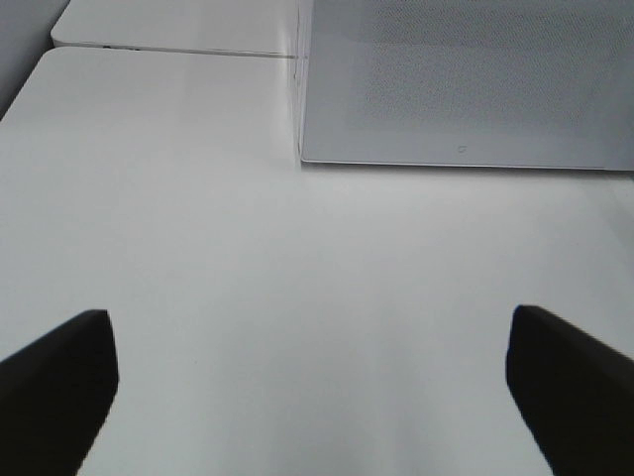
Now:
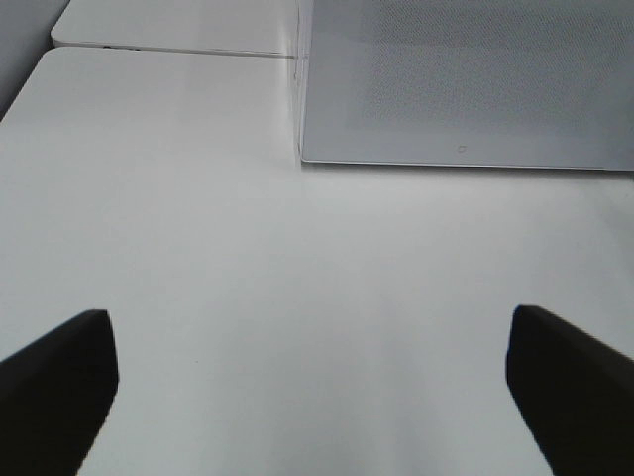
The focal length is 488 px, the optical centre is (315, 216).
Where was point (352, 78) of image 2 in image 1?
[351, 78]
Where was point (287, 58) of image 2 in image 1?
[287, 58]
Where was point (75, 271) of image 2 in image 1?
[75, 271]
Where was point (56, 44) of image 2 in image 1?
[56, 44]
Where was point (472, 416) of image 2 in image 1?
[471, 417]
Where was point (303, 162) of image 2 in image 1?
[303, 162]
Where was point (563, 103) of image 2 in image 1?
[563, 103]
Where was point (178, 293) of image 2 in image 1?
[178, 293]
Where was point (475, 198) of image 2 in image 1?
[475, 198]
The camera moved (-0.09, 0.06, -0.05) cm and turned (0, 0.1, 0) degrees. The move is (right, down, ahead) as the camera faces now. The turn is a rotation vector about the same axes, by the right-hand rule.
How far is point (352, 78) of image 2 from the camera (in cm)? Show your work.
Same point in image 1: (351, 78)
Lens distortion: small
With the camera's turn undone = (351, 78) rotated by (0, -0.1, 0) degrees = (350, 78)
Disparity in x = 350 - 352 = -2 px, too small to triangulate
Depth by eye ≈ 45.6 cm
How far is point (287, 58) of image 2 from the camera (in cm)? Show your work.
Same point in image 1: (287, 58)
Lens distortion: small
With the camera's turn undone = (287, 58) rotated by (0, -0.1, 0) degrees = (286, 58)
Disparity in x = 286 - 287 = -1 px, too small to triangulate
Depth by eye ≈ 69.6 cm
